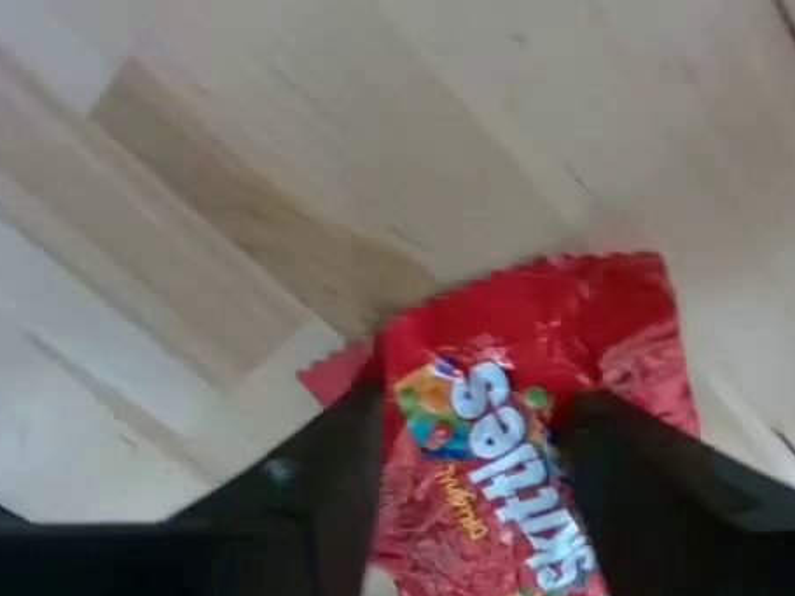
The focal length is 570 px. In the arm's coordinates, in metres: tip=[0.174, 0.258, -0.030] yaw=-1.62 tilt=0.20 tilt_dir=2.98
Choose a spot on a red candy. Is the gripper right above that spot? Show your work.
Red candy: at (532, 458)
Spot straight below the gripper: (486, 408)
Error right in the picture ≈ 0.008 m
Error up in the picture ≈ -0.007 m
Picture right, in the arm's axes = (cos(yaw), sin(yaw)) = (cos(-1.62), sin(-1.62)) = (-0.049, -0.999)
Picture up, in the arm's axes = (-sin(yaw), cos(yaw)) = (0.999, -0.049)
Move = error right * picture right + error up * picture up = 0.008 * (-0.049, -0.999) + (-0.007) * (0.999, -0.049) = (-0.007, -0.008) m
New position = tip + move = (0.174, 0.258) + (-0.007, -0.008) = (0.167, 0.250) m
Length of the move = sqrt((-0.007)^2 + (-0.008)^2) = 0.011 m
Lined up (within 0.02 m)? 0.011 < 0.02, so yes
